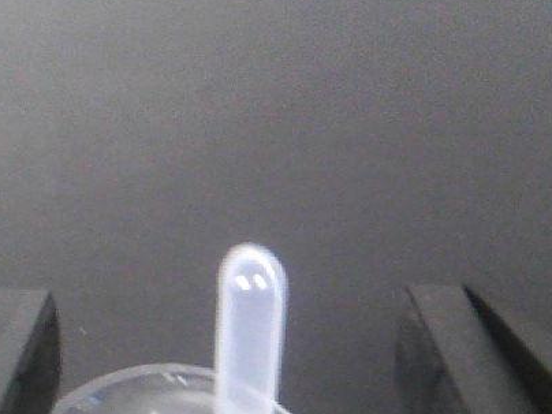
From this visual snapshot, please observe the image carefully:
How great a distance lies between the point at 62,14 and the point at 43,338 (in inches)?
13.38

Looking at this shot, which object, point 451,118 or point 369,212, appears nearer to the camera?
point 369,212

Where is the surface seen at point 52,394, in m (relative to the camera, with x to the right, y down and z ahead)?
(-0.035, 0.029, 0.106)

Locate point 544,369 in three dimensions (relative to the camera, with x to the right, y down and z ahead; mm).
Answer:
(32, 19, 86)

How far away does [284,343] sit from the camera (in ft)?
0.811

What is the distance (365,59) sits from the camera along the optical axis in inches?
12.48

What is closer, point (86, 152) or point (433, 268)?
point (433, 268)

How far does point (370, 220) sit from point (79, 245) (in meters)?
0.124

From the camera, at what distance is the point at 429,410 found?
0.100m

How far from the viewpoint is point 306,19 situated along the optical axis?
34.3cm

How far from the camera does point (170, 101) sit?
1.075 ft

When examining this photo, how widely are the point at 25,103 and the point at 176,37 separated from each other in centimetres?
8.9

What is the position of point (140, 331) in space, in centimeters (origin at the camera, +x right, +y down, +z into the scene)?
(-5.2, 4.7, 25.8)

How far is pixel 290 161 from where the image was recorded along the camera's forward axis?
0.951 ft

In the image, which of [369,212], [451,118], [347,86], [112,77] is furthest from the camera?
[112,77]

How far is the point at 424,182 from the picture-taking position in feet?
0.888

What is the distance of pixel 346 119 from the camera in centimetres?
29.7

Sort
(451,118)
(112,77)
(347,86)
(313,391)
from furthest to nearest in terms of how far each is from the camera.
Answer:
(112,77), (347,86), (451,118), (313,391)

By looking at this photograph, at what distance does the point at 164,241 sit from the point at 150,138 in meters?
0.060

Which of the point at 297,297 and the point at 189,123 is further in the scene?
the point at 189,123

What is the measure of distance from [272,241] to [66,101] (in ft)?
0.496

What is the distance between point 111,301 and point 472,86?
0.176 m

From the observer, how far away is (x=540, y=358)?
0.288 feet
